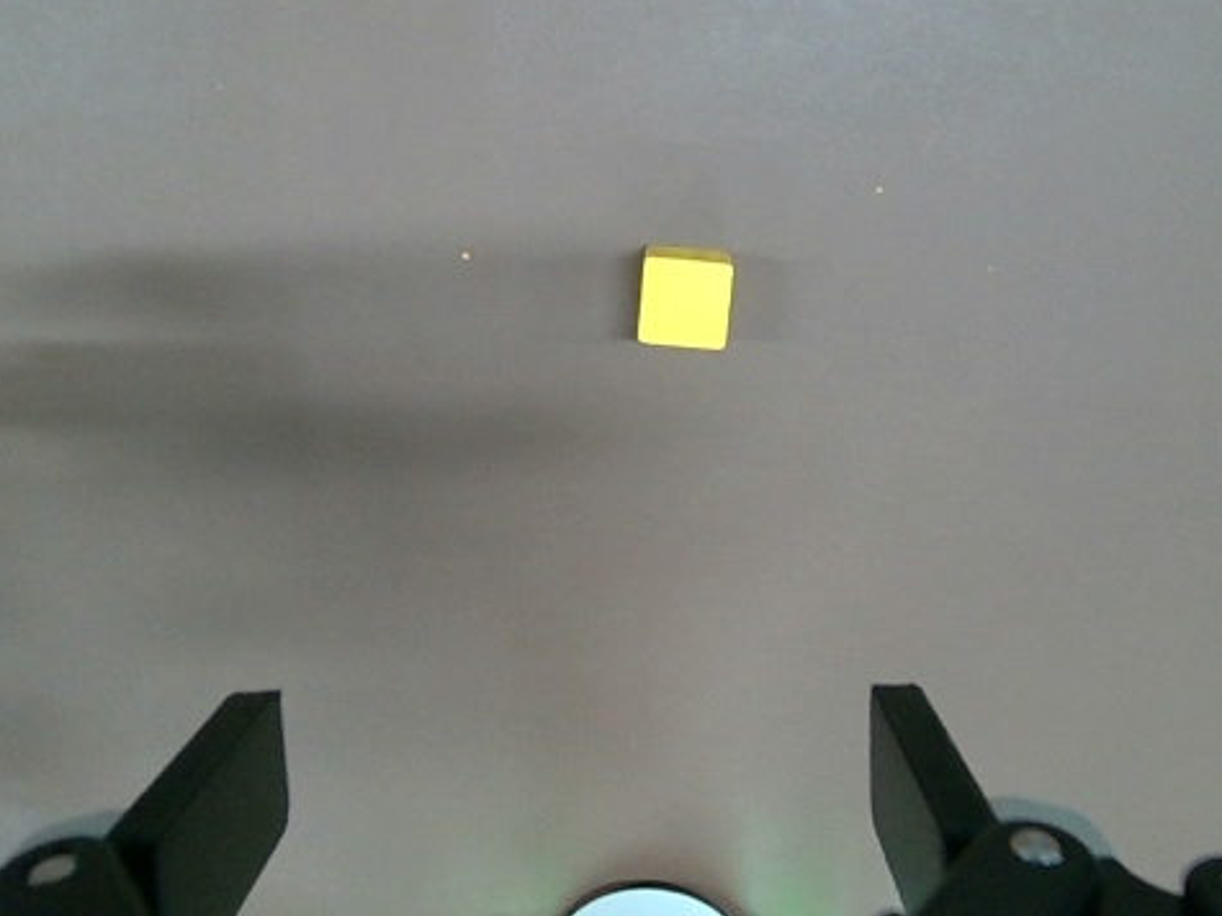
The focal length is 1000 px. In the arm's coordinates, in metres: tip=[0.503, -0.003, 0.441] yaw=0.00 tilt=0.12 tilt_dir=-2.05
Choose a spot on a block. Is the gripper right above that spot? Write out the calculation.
Block: pixel (685, 294)
Where the gripper would land: (658, 290)
Offset right in the image: about 0.015 m
Offset up in the image: about -0.002 m
Image right, in the arm's axes = (cos(yaw), sin(yaw)) = (cos(0.00), sin(0.00)) = (1.000, 0.000)
Image up, in the arm's axes = (-sin(yaw), cos(yaw)) = (0.000, 1.000)
Move = offset right * image right + offset up * image up = 0.015 * (1.000, 0.000) + (-0.002) * (0.000, 1.000) = (0.015, -0.002) m
Goal = tip + move = (0.503, -0.003) + (0.015, -0.002) = (0.518, -0.005) m
Length of the move = sqrt(0.015^2 + (-0.002)^2) = 0.015 m
Lined up (within 0.02 m)? 0.015 < 0.02, so yes
